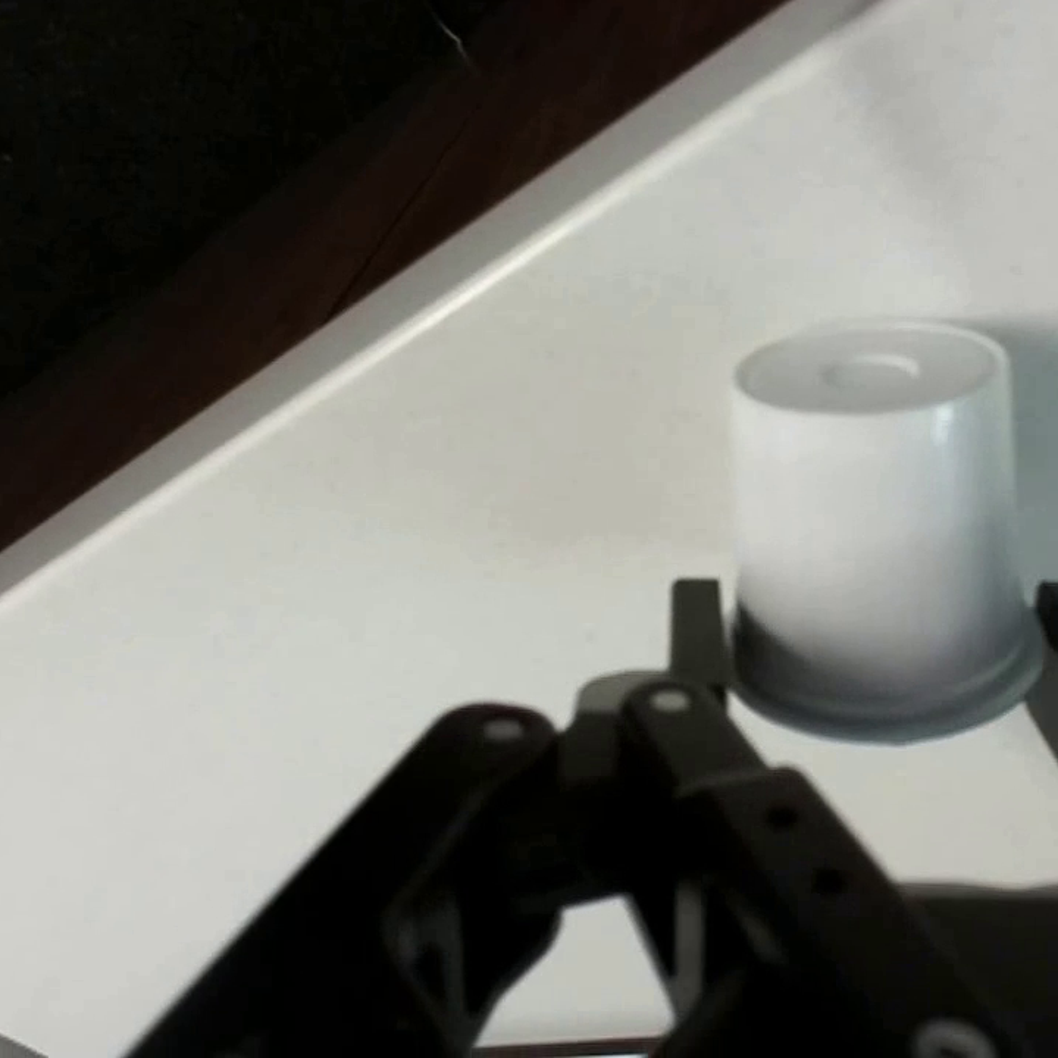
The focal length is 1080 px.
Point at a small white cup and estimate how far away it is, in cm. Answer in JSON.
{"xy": [877, 516], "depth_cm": 13.9}
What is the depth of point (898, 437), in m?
0.14
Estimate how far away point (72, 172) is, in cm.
105.5
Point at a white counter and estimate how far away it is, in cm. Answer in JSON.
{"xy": [393, 588], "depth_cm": 20.2}
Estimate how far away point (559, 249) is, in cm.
16.0
